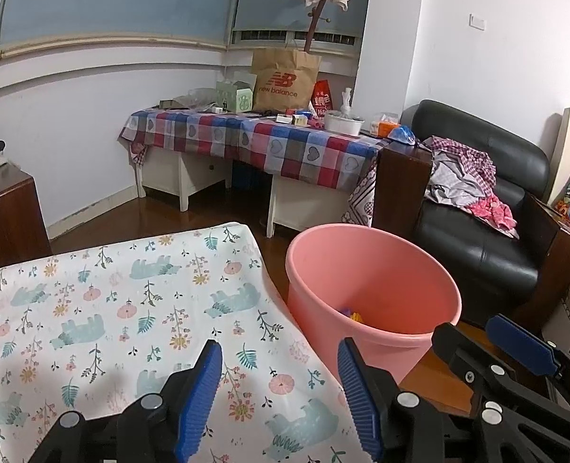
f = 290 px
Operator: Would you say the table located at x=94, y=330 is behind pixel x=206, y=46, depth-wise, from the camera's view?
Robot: no
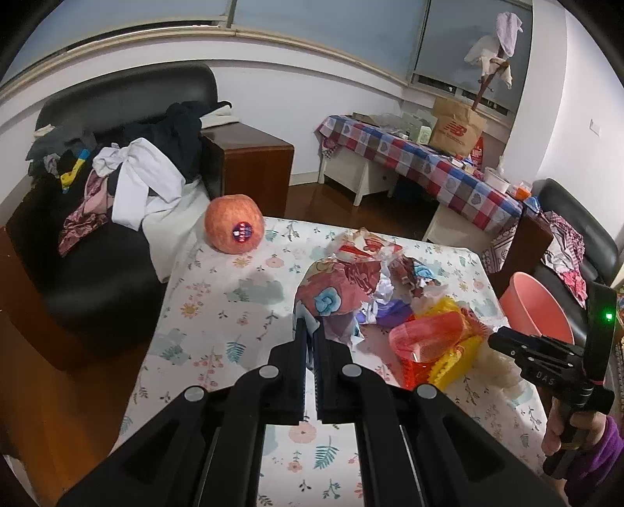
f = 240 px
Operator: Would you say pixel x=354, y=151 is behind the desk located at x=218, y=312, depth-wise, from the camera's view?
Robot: yes
